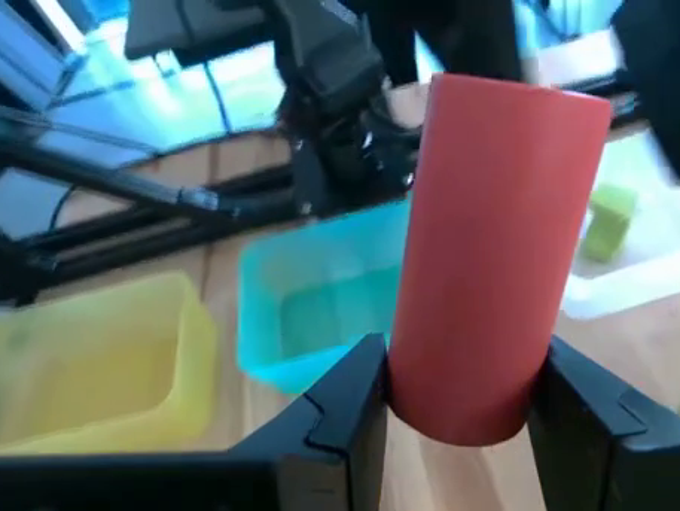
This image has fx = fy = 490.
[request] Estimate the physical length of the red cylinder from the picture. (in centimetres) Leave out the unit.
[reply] 5.9
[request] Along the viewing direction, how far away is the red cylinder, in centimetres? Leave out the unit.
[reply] 6.7
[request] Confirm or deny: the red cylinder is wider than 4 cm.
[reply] Nope
